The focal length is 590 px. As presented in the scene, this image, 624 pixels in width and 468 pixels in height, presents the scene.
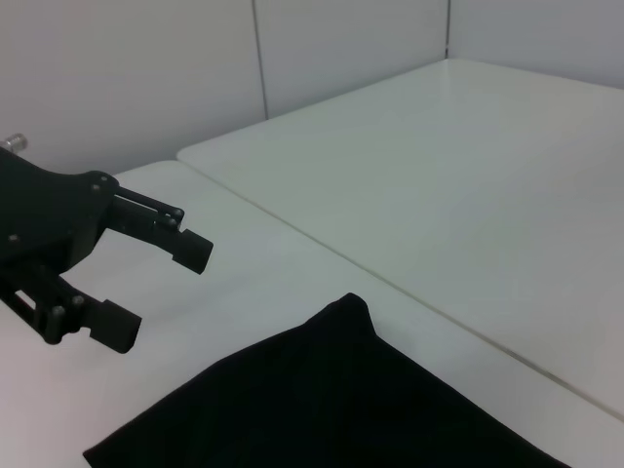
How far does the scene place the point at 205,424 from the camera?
38.6 cm

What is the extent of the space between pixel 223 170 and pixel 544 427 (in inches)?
20.21

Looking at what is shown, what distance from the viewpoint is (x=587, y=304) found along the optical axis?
1.548 feet

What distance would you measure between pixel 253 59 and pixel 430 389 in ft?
2.088

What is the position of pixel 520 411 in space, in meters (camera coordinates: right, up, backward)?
(0.131, -0.114, -0.384)

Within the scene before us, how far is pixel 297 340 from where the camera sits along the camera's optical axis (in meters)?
0.449

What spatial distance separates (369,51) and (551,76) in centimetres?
30.1

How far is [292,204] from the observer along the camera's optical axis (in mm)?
665

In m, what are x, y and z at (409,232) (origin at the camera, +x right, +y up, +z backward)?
(0.091, 0.003, -0.588)

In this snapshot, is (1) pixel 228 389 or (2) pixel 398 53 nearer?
(1) pixel 228 389

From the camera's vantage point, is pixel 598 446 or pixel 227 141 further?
pixel 227 141

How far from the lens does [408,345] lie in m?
0.446

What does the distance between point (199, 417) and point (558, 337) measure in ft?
0.867

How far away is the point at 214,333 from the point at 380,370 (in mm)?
142

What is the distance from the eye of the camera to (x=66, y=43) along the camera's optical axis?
2.424ft

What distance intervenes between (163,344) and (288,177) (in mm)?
312

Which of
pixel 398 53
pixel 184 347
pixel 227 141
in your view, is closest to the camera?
pixel 184 347

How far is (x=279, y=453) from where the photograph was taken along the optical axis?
0.364 m

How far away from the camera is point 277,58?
0.911 meters

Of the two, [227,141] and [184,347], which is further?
[227,141]

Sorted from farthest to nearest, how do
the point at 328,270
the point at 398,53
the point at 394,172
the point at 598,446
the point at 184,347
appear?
the point at 398,53 → the point at 394,172 → the point at 328,270 → the point at 184,347 → the point at 598,446

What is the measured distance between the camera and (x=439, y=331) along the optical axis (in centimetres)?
45.8

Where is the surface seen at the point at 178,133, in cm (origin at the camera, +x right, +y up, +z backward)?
(-20.4, 15.1, -87.2)
